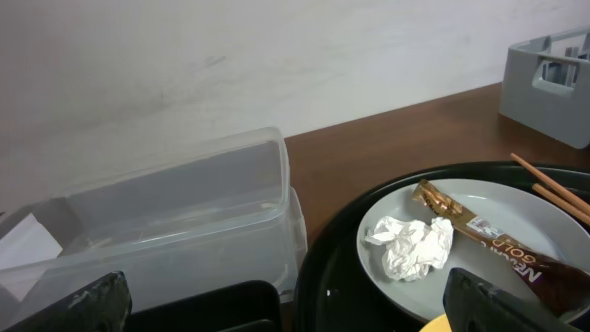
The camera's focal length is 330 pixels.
Q1. Say which is more distant from the camera: the tissue at (x=408, y=246) or pixel (x=182, y=55).
(a) pixel (x=182, y=55)
(b) the tissue at (x=408, y=246)
A1. (a) pixel (x=182, y=55)

Q2. Report the depth difference of pixel (x=63, y=111) with respect to pixel (x=251, y=161).
(a) 466 millimeters
(b) 867 millimeters
(c) 134 millimeters
(d) 250 millimeters
A2. (c) 134 millimeters

Q3. Report the depth value at pixel (x=156, y=183).
(a) 242 millimeters
(b) 429 millimeters
A3. (b) 429 millimeters

Q4. Estimate the distance between the camera and pixel (x=375, y=46).
(a) 307 millimeters
(b) 582 millimeters
A4. (b) 582 millimeters

Q5. Compared to pixel (x=362, y=313), how much farther from the lens is pixel (x=287, y=124)?
(a) 207 millimeters
(b) 349 millimeters
A5. (b) 349 millimeters

Q6. If you stretched a string from the tissue at (x=408, y=246) straight to pixel (x=287, y=124), how long would it be?
(a) 564 millimeters
(b) 837 millimeters
(c) 381 millimeters
(d) 1240 millimeters
A6. (c) 381 millimeters

